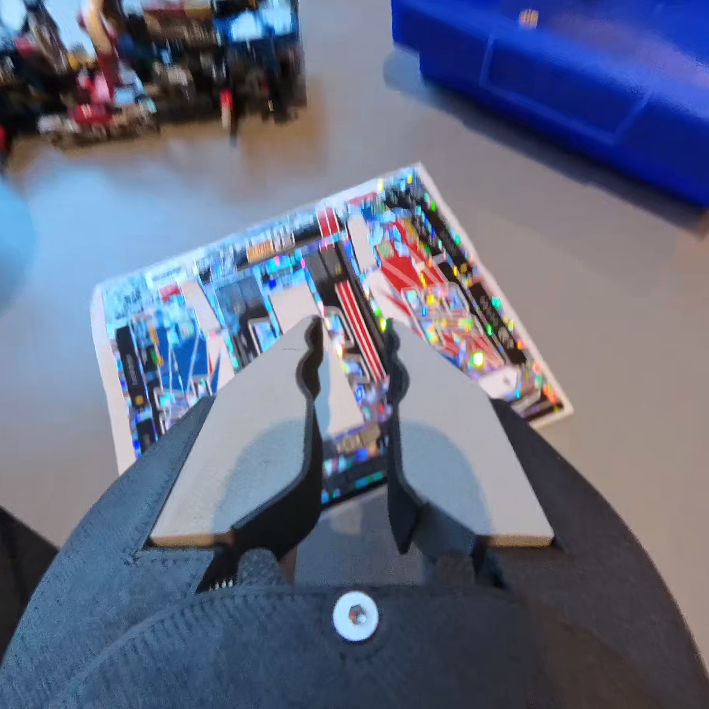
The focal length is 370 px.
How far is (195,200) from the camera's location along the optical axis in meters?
0.23

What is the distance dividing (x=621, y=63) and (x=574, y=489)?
19.7 cm

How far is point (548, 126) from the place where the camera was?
20.9cm

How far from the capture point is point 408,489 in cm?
7.1

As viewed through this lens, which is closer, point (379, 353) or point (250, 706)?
point (250, 706)

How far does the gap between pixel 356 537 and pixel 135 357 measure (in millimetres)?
143

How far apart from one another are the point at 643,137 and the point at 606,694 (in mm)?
216

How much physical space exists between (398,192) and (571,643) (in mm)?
214

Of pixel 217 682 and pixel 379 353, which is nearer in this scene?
pixel 217 682

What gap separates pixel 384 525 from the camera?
0.513 feet

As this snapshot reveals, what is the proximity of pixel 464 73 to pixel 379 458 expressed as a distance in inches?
8.34

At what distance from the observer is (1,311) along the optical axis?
21.3cm

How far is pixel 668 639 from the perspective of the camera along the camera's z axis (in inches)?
1.99

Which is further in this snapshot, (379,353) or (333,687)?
(379,353)

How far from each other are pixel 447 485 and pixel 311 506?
0.03 meters

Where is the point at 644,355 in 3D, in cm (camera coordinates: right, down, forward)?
(13.3, 0.1, 17.1)

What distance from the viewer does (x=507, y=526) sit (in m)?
0.07

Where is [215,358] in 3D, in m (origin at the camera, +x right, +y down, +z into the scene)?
(-0.071, 0.002, 0.191)

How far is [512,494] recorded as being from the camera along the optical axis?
7.0 cm

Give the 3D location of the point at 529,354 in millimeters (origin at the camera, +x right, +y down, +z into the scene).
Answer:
(83, 0, 176)

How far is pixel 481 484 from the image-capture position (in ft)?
0.24
